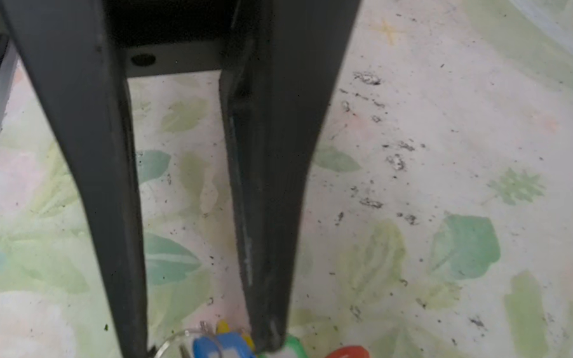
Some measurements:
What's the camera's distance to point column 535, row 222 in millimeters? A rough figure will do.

around 293 millimetres

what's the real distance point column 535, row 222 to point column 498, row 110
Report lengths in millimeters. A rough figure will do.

around 84 millimetres

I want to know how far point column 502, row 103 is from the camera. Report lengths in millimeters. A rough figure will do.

around 351 millimetres

